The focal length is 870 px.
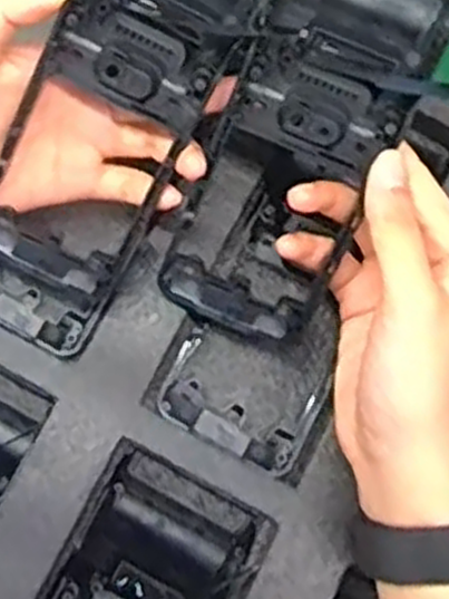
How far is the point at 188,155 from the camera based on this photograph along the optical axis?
36.1cm

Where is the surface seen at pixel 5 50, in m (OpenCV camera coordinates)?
(-0.094, -0.106, 0.358)

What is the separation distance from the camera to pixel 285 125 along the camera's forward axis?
365 mm

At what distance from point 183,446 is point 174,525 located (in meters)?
0.078

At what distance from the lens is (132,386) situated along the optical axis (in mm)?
418

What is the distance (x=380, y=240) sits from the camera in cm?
35.2

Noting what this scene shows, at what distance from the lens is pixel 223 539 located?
18.72 inches

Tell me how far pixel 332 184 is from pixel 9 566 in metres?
0.223

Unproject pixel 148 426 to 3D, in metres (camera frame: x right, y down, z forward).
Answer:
(-0.036, 0.058, 0.418)

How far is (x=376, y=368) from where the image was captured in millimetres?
351

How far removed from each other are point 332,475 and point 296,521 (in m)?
0.026

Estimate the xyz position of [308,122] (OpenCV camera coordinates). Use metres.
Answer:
(0.035, -0.074, 0.362)

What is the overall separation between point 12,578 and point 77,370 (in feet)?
0.309

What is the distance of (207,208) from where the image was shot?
0.440 metres

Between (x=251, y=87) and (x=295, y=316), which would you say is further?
(x=295, y=316)

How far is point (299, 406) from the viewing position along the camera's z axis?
1.452ft

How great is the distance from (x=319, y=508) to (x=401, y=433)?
0.256ft

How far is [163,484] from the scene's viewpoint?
0.477 m

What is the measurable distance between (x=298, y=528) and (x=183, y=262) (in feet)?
0.423
